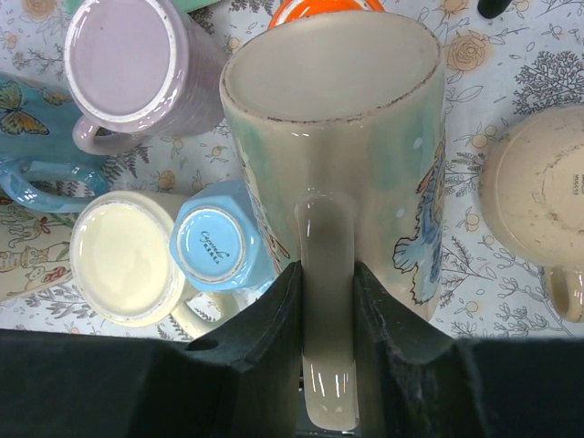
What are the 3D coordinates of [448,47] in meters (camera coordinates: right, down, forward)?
(0.119, -0.130, 0.290)

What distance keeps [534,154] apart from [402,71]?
0.448 ft

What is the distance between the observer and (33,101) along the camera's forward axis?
32.4 centimetres

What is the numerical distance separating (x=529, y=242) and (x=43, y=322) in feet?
1.55

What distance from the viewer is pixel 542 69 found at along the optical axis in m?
0.27

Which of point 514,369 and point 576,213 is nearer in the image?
point 514,369

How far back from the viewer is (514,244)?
0.23m

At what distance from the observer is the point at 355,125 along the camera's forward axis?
0.10 metres

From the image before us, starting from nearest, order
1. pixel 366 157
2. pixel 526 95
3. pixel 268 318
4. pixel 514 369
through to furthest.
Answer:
pixel 514 369 → pixel 268 318 → pixel 366 157 → pixel 526 95

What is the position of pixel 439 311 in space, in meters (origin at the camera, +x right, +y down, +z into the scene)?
(0.119, 0.075, 0.308)

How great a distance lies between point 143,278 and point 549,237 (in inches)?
10.49

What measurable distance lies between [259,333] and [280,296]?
0.03m

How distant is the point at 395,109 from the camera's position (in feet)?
0.35

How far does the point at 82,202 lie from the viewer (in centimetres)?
34.4

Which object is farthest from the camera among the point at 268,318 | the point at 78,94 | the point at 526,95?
the point at 78,94

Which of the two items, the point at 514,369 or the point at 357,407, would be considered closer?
the point at 514,369

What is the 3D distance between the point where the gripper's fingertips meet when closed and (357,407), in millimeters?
49

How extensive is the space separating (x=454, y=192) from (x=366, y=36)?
0.653 ft

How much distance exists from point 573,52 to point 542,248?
156 millimetres

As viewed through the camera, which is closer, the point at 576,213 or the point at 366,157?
the point at 366,157

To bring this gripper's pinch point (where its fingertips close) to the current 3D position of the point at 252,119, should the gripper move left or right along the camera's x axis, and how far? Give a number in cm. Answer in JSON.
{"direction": "left", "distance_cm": 2.5}

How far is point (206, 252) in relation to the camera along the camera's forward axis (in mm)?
247

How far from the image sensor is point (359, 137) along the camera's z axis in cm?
10.8

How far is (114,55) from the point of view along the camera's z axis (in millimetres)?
287

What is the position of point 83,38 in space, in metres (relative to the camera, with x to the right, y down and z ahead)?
(-0.145, -0.127, 0.292)

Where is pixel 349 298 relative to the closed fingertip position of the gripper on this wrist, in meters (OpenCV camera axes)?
(0.005, 0.005, -0.024)

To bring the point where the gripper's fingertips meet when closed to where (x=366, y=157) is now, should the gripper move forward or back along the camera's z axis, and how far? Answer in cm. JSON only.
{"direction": "back", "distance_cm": 3.5}
